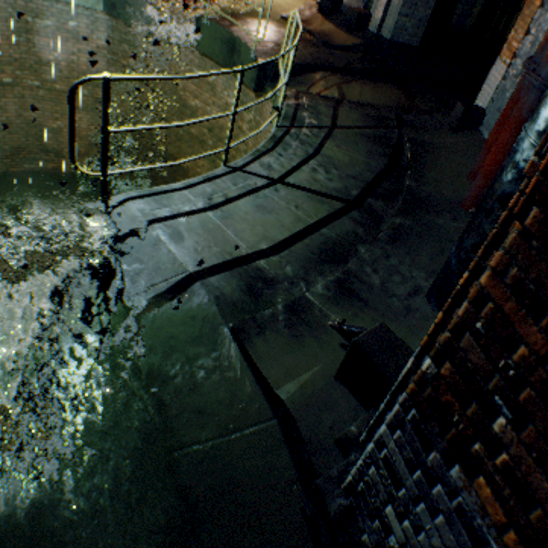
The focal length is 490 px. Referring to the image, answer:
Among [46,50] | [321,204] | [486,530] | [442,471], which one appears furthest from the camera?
[46,50]

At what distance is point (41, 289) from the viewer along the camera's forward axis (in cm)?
455

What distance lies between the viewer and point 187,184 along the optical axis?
5.46m

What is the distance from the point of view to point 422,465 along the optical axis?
7.29ft

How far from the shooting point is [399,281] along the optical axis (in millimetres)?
4809

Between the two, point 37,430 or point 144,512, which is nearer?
point 144,512

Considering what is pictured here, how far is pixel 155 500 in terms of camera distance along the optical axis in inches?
132

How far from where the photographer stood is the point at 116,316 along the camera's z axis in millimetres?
4328

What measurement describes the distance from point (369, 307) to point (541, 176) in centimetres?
310

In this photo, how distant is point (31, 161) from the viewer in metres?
12.8

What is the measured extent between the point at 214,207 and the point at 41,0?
26.1ft

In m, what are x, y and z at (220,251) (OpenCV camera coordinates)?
(-0.48, -0.23, 4.81)

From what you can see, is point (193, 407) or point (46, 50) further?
point (46, 50)

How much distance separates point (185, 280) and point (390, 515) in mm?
2667

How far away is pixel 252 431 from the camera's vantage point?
3.60 meters

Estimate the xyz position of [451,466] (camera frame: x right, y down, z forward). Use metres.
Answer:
(0.76, 0.82, 2.03)

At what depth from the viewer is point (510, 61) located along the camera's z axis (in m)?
7.07

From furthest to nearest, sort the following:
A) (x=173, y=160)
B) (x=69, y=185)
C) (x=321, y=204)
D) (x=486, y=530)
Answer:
1. (x=69, y=185)
2. (x=173, y=160)
3. (x=321, y=204)
4. (x=486, y=530)

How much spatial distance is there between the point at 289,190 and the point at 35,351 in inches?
121

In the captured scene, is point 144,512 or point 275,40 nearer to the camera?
point 144,512

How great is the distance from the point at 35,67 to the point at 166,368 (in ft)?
32.5

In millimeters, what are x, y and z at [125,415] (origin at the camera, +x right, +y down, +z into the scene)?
(-1001, 973, 3719)

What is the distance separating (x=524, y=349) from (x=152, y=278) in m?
3.44
